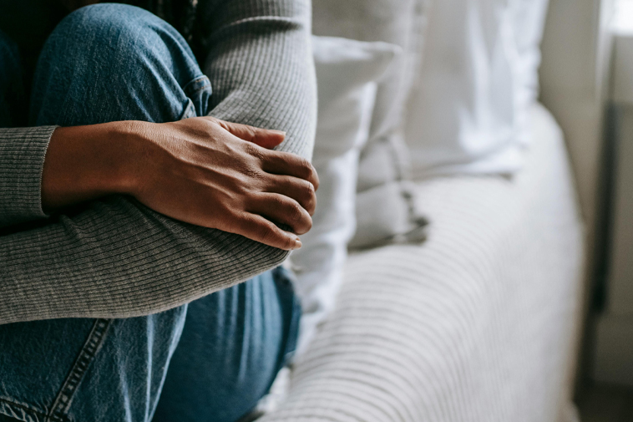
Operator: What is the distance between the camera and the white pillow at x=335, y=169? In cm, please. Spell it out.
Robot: One hundred five centimetres.
